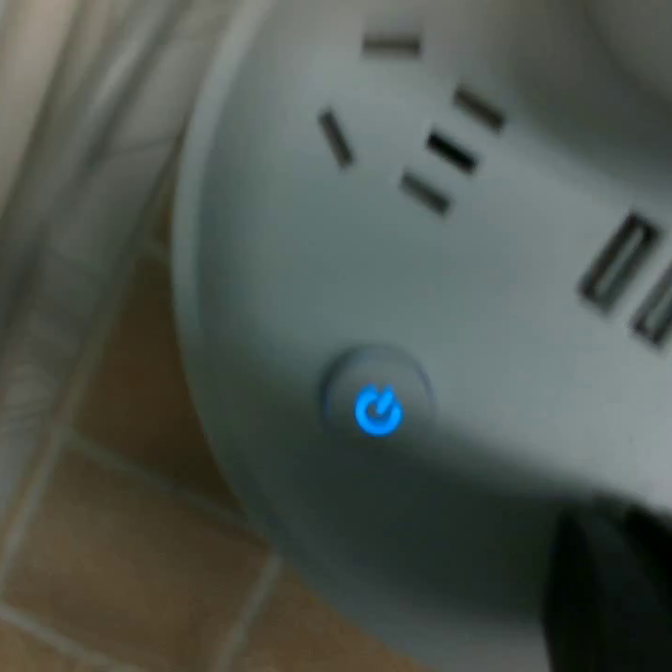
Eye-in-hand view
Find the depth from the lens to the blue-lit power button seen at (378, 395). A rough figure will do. About 12 centimeters.
